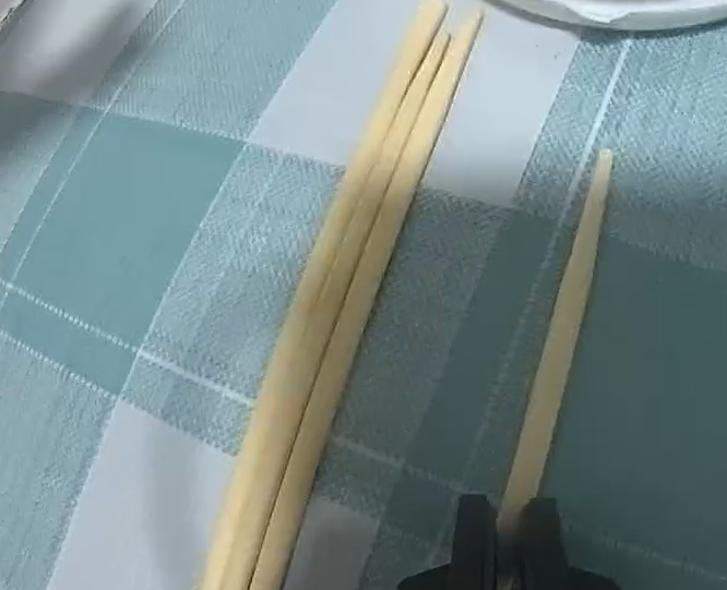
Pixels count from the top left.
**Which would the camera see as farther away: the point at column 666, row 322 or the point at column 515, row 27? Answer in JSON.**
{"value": "point at column 515, row 27"}

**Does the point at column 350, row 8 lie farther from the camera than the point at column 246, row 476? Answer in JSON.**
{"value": true}

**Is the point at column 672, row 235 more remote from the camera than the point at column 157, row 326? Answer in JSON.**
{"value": false}

